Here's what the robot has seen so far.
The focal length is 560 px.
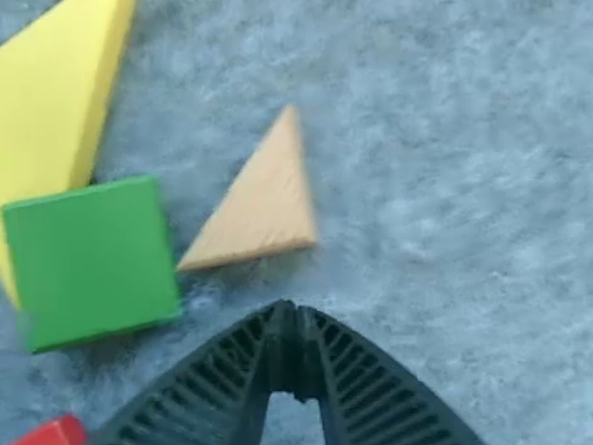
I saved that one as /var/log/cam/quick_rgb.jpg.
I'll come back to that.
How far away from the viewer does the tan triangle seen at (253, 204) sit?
About 13.5 cm
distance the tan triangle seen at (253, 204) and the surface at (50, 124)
About 5.7 cm
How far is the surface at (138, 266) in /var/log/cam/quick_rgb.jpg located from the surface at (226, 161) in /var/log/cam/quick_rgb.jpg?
About 3.4 cm
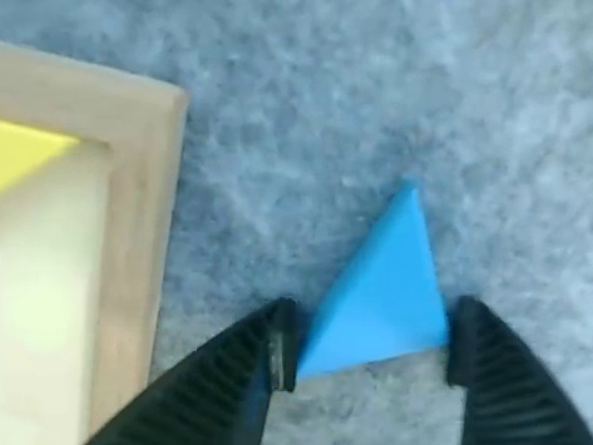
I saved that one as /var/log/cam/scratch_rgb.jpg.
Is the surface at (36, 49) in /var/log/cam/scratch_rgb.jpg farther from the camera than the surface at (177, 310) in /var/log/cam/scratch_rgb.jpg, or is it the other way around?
The surface at (177, 310) in /var/log/cam/scratch_rgb.jpg
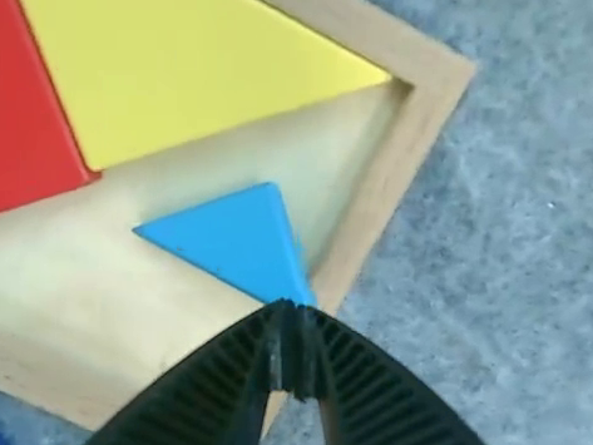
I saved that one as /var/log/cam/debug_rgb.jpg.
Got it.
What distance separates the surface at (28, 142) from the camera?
About 12.5 cm
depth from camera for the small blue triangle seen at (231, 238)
About 12.9 cm
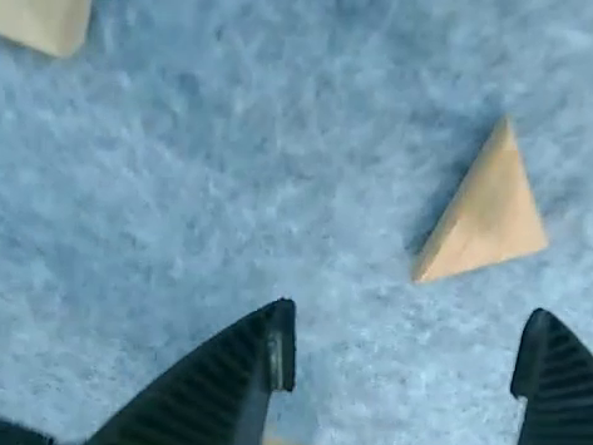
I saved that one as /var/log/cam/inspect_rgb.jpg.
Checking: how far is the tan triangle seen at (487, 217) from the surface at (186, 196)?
About 7.4 cm
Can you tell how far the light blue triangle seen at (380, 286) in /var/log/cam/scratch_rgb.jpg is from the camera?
About 10.5 cm
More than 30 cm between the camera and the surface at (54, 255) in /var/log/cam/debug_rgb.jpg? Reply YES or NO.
NO
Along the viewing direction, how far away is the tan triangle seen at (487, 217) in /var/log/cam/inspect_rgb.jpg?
About 13.0 cm
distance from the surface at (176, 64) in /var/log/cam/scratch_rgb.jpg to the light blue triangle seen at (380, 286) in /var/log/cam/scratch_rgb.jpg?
About 5.4 cm
